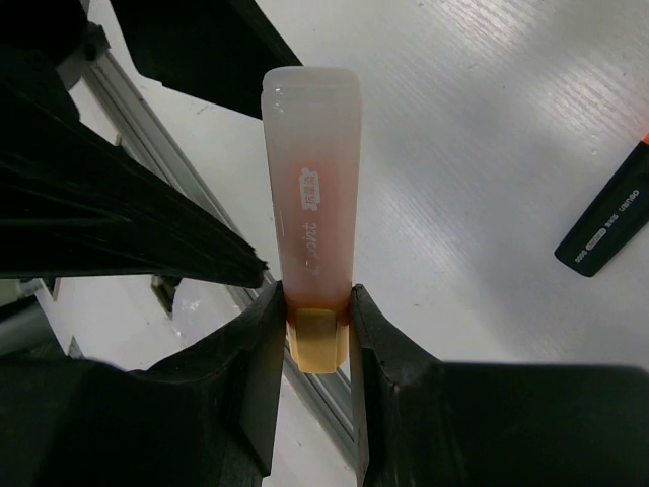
- What's the camera's distance to the yellow-pink marker? A rough figure will do.
- 89 mm.
- What's the minimum gripper opening that fits around the yellow-pink marker? A rough figure will do.
- 23 mm.
